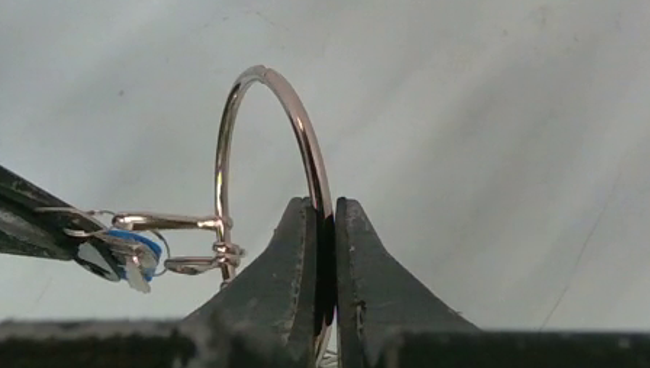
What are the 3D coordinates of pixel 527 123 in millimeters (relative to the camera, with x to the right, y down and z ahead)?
(128, -38, 390)

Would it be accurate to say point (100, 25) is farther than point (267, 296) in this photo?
Yes

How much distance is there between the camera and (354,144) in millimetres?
412

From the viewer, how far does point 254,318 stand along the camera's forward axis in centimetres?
8.0

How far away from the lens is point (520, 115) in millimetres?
394

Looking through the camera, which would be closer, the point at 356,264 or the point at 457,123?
the point at 356,264

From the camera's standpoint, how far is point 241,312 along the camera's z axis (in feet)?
0.268

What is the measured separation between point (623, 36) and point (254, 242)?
273 millimetres

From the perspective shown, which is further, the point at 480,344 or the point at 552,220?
the point at 552,220

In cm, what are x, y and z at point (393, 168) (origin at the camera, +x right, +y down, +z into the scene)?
(4.4, -1.0, 40.0)

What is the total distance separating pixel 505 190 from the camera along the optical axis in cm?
37.8

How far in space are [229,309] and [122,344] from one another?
0.161 feet

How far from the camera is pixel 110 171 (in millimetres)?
448

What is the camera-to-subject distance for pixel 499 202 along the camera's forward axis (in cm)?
37.6

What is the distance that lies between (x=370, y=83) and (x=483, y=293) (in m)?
0.160

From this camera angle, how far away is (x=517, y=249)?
363 millimetres

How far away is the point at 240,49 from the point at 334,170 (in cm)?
12.8
